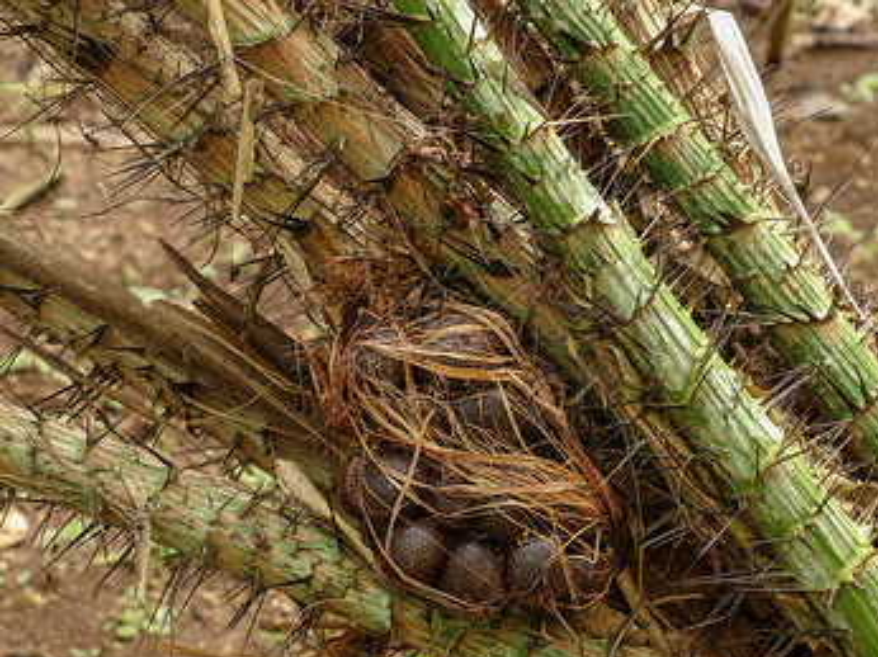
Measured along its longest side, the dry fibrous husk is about 0.27 m.
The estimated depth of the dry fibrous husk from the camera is 1.33 m.
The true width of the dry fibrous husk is 0.17 m.
